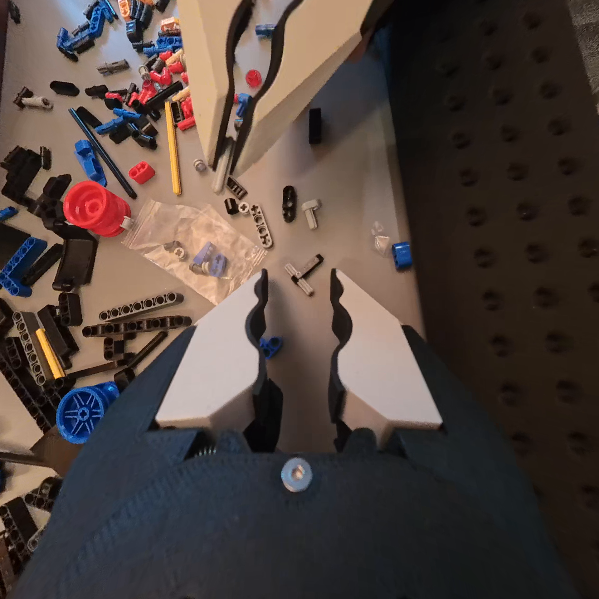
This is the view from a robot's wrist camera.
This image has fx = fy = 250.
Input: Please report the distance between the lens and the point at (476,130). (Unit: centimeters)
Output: The distance from the camera to the point at (476,130) is 13.4 cm.
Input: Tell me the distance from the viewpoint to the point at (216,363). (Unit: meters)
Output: The point at (216,363) is at a depth of 0.078 m.
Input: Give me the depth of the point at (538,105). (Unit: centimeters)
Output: Along the camera's viewing axis, the point at (538,105) is 13.2 cm out.
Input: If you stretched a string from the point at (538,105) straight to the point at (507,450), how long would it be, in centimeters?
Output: The vector from the point at (538,105) to the point at (507,450) has a length of 17.4 cm.
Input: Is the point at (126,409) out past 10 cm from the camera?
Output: Nope.
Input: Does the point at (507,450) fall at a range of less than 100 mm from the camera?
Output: Yep.
